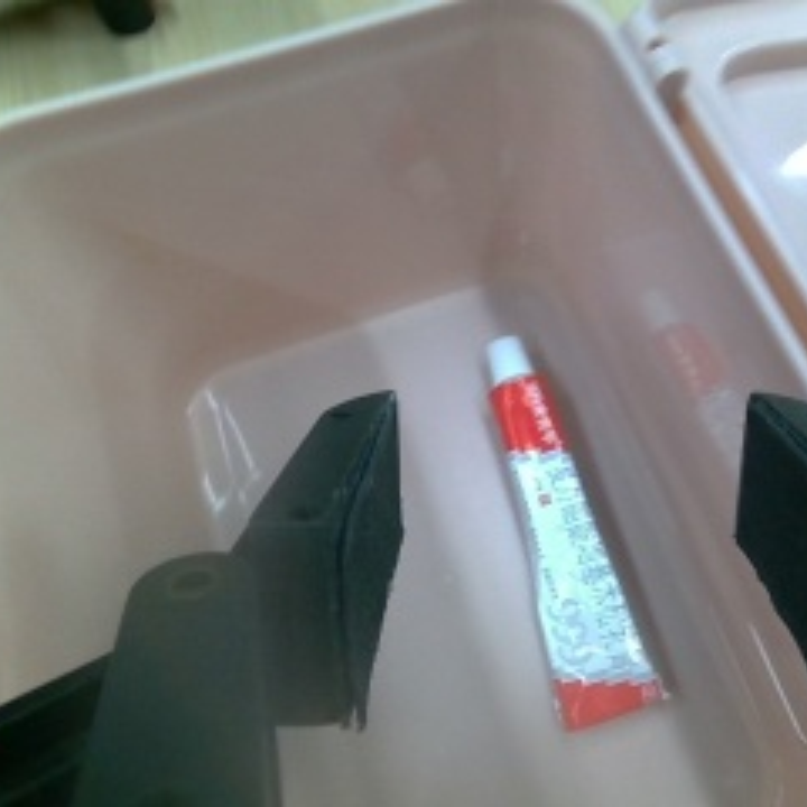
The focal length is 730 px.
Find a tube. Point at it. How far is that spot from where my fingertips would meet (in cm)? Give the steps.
Where the fingertips would meet: pixel (564, 445), depth ≈ 11.2 cm
Tube: pixel (559, 536), depth ≈ 23.5 cm
Ahead = object depth − fingertip depth = 23.5 − 11.2 = 12.3 cm
Right of the fingertips ≈ 0.8 cm
Down from the fingertips ≈ 3.6 cm
Straight-line distance = √(ahead² + right² + down²) = √(12.3² + 0.8² + 3.6²) = 12.8 cm
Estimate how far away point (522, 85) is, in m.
0.20
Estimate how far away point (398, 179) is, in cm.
22.0
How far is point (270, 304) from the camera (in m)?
0.25
